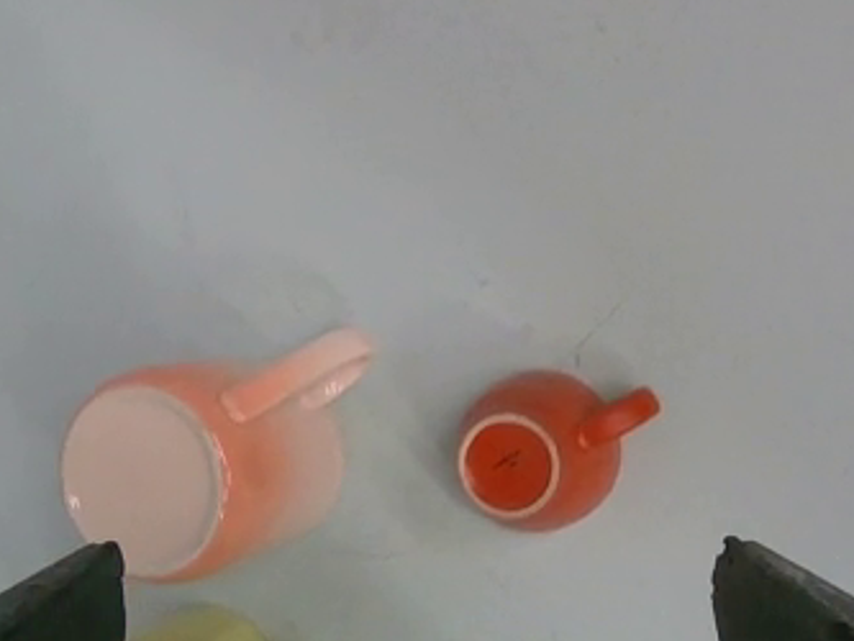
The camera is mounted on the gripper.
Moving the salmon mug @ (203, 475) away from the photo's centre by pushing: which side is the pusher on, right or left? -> right
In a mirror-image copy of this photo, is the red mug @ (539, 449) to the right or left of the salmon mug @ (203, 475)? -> left
